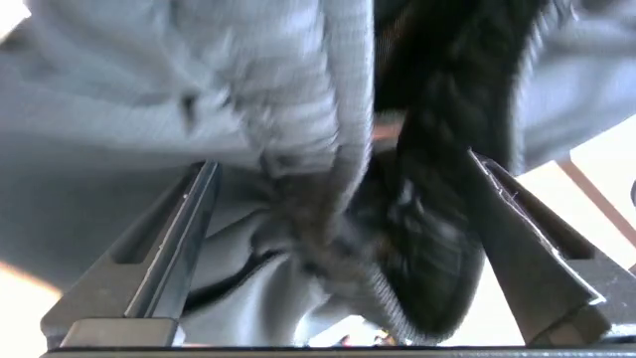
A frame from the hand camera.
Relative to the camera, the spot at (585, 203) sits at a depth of 1.23 m.
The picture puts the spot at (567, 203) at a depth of 1.25 m.
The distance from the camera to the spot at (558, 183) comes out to 1.29 m.
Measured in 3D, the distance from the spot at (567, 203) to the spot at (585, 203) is 0.06 m.
